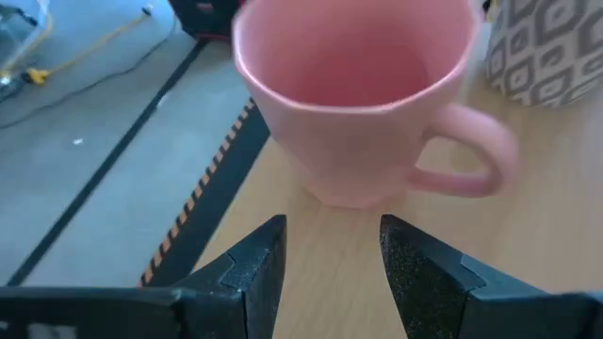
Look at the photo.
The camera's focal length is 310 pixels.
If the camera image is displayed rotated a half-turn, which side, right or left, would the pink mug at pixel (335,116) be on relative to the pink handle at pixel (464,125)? Right.
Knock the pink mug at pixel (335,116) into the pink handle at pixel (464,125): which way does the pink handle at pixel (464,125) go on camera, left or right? Right.
